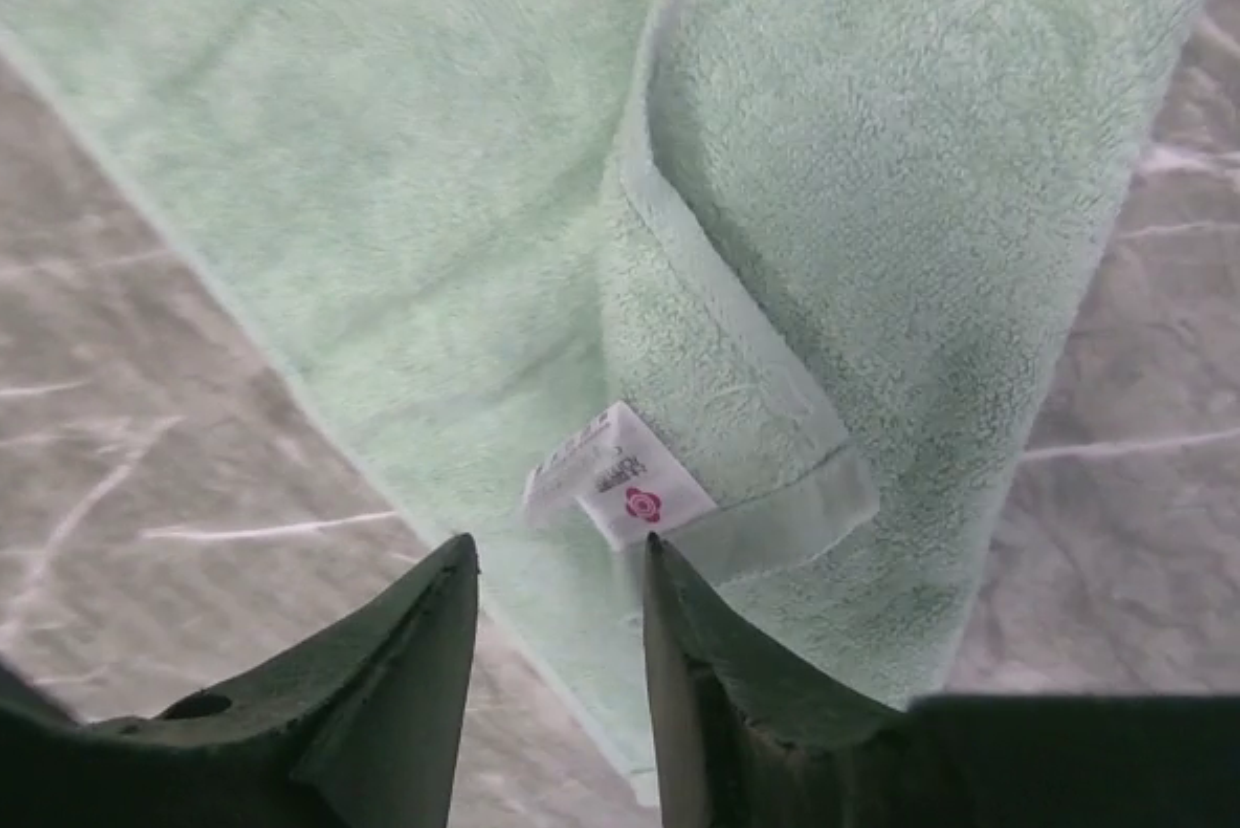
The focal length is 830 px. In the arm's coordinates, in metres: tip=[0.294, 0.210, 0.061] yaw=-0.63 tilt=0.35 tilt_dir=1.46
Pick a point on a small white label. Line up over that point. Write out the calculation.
Small white label: pixel (614, 466)
Going straight down, the gripper lands at: (590, 463)
Offset right in the image ~ 0.006 m
Offset up in the image ~ 0.001 m
Image right, in the arm's axes = (cos(yaw), sin(yaw)) = (cos(-0.63), sin(-0.63)) = (0.808, -0.589)
Image up, in the arm's axes = (-sin(yaw), cos(yaw)) = (0.589, 0.808)
Move = offset right * image right + offset up * image up = 0.006 * (0.808, -0.589) + 0.001 * (0.589, 0.808) = (0.005, -0.003) m
Target = tip + move = (0.294, 0.210) + (0.005, -0.003) = (0.299, 0.207) m
Length of the move = sqrt(0.005**2 + (-0.003)**2) = 0.006 m
Lined up already (within 0.02 m)? 0.006 < 0.02, so yes
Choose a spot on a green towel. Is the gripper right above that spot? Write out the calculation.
Green towel: pixel (786, 208)
Going straight down, the gripper lands at: (590, 463)
Offset right in the image ~ 0.035 m
Offset up in the image ~ 0.053 m
Image right, in the arm's axes = (cos(yaw), sin(yaw)) = (cos(-0.63), sin(-0.63)) = (0.808, -0.589)
Image up, in the arm's axes = (-sin(yaw), cos(yaw)) = (0.589, 0.808)
Move = offset right * image right + offset up * image up = 0.035 * (0.808, -0.589) + 0.053 * (0.589, 0.808) = (0.059, 0.022) m
Target = tip + move = (0.294, 0.210) + (0.059, 0.022) = (0.353, 0.232) m
Length of the move = sqrt(0.059**2 + 0.022**2) = 0.063 m
Lined up (within 0.02 m)? 0.063 >= 0.02, so no
